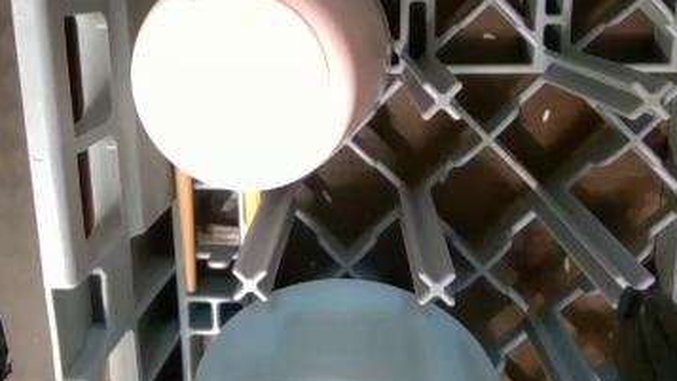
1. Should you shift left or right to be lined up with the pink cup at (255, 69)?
left
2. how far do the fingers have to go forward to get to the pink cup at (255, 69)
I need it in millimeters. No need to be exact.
67 millimeters
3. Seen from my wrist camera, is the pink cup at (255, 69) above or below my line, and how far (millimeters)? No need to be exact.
up: 22 millimeters
